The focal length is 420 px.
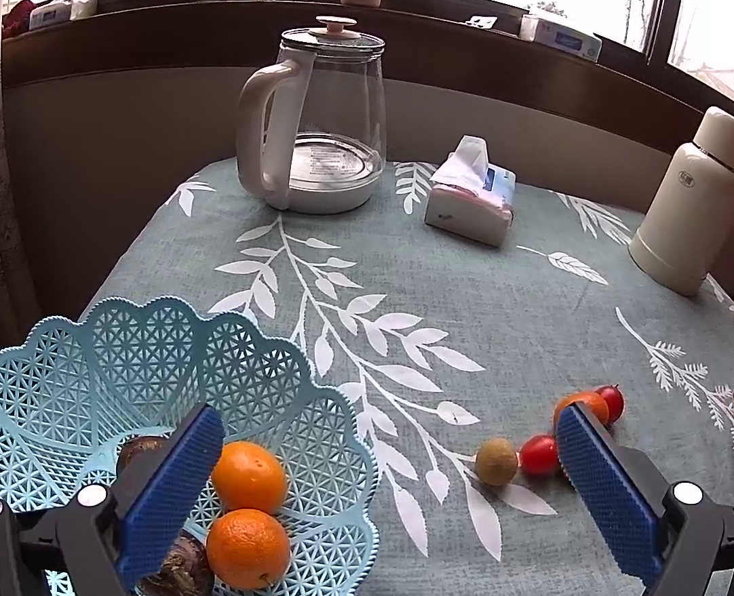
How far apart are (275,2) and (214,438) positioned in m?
0.660

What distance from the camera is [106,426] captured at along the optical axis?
208 mm

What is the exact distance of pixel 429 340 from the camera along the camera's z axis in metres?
0.320

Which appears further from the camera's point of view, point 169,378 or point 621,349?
point 621,349

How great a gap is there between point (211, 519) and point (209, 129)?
2.110ft

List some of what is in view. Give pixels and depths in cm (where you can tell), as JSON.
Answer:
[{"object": "light blue lattice basket", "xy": [72, 389], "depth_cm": 19.9}, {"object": "small orange", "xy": [590, 403]}, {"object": "glass kettle", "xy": [323, 118]}, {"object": "small green-brown fruit", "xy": [496, 462], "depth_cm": 22.4}, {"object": "cream thermos", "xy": [697, 206], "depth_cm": 38.6}, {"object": "tissue pack", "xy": [473, 199], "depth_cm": 42.7}]

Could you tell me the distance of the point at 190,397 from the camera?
0.774ft

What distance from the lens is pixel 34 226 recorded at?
749 millimetres

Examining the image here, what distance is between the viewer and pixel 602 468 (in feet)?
0.268

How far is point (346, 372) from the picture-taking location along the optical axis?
28.5 cm

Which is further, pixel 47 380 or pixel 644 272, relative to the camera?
pixel 644 272

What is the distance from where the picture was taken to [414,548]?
19.6 cm

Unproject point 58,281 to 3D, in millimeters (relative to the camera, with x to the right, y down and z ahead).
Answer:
(-782, -37, 847)

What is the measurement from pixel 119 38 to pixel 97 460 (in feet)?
2.300

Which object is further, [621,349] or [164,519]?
[621,349]

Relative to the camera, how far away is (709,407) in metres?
0.292

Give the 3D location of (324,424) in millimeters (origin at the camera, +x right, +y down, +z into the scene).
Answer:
(-23, 68, 216)

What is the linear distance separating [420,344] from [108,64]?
723 millimetres
